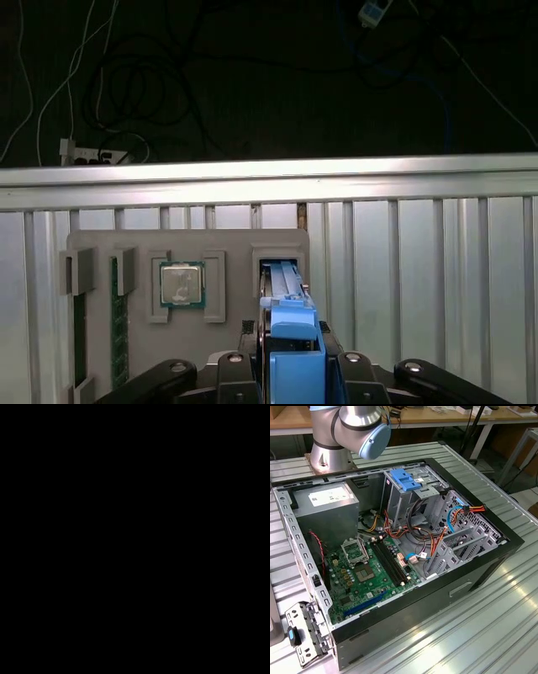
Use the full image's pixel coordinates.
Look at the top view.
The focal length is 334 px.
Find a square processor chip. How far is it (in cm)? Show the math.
Position in the image: (182, 283)
Opposite edges: (182, 262), (182, 307)
Size in pixels = 307 - 262 = 45 px
True size ≈ 3.7 cm
Distance = focal length × true size / size in pixels = 334 × 3.7 / 45 = 27.5 cm
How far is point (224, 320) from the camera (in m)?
0.273
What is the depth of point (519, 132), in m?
1.122
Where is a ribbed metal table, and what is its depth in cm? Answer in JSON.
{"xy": [420, 269], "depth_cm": 29.0}
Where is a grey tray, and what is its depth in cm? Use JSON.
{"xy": [231, 244], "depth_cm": 28.1}
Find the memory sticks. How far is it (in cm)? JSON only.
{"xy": [119, 320], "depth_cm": 26.4}
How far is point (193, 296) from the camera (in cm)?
27.0
